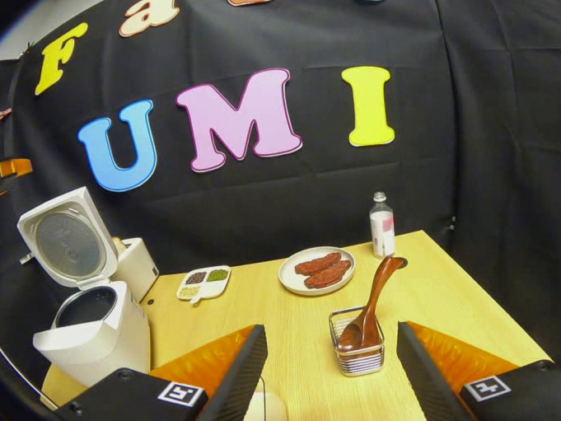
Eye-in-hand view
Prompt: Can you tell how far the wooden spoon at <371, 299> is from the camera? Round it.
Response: 37 centimetres

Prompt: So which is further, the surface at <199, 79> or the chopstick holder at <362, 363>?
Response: The surface at <199, 79>

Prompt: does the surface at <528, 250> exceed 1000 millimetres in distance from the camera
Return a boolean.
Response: False

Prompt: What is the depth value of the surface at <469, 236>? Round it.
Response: 81 centimetres

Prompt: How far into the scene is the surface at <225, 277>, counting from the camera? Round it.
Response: 73 centimetres

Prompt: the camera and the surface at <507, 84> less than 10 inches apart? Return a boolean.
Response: False

